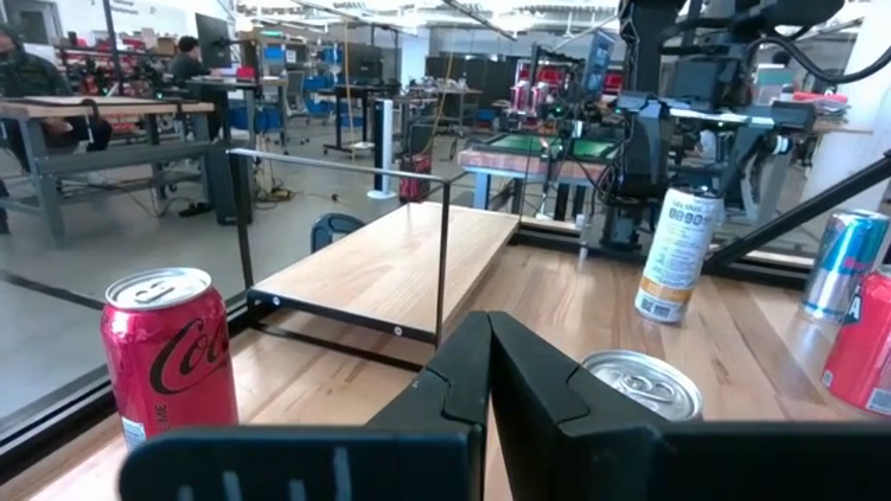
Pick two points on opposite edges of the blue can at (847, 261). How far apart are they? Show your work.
Actual size ≈ 13.4 cm
Edge pixels: (829, 317), (865, 210)
Size in the image = √((865 − 829)² + (317 − 210)²) = 113 px
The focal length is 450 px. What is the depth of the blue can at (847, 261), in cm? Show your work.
Distance = focal length × actual size ÷ size in the image = 450 × 13.4 ÷ 113 = 53.4 cm
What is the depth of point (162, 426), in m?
0.262
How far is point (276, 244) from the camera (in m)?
3.010
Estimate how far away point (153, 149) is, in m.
3.238
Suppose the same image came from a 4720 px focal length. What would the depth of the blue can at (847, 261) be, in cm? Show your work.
Distance = focal length × actual size ÷ size in the image = 4720 × 13.4 ÷ 113 = 559.7 cm
